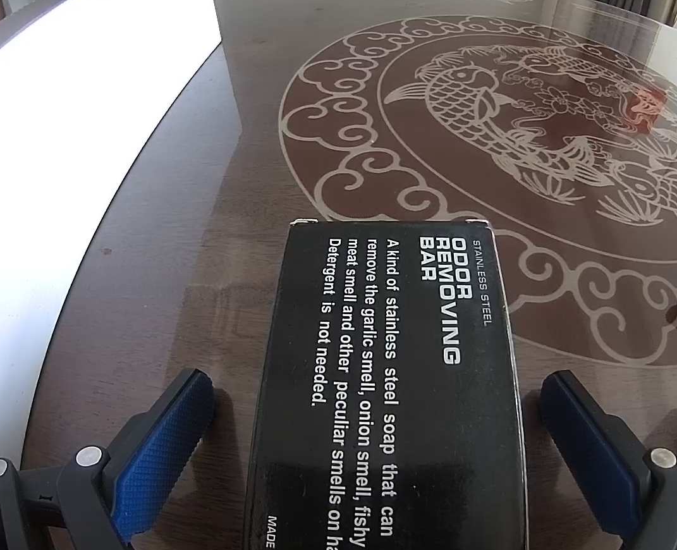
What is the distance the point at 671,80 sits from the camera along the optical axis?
0.24m

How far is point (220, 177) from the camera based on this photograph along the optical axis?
180 mm

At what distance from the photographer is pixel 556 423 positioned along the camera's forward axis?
9.4 cm

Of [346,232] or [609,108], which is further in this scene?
[609,108]

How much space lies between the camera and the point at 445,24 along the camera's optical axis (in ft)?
0.92

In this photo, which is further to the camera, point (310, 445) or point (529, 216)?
point (529, 216)

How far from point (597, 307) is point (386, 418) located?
10.1 cm

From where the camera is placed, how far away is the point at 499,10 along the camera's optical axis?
308mm

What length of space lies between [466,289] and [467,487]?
0.162ft

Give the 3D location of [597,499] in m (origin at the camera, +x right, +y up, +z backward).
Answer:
(0.058, -0.053, -0.064)

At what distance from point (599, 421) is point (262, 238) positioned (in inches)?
5.28

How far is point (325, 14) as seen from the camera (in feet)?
0.99

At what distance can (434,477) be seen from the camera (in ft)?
0.24

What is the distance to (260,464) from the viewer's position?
77mm

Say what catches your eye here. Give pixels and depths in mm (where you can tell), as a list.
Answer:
- dark glass table (257, 139)
- long bright white panel (36, 127)
- black box (394, 404): 82 mm

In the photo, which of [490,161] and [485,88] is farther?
[485,88]

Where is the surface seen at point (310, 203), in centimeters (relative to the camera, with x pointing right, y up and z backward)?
(-1.2, 3.1, -16.6)

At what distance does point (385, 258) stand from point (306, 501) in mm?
64
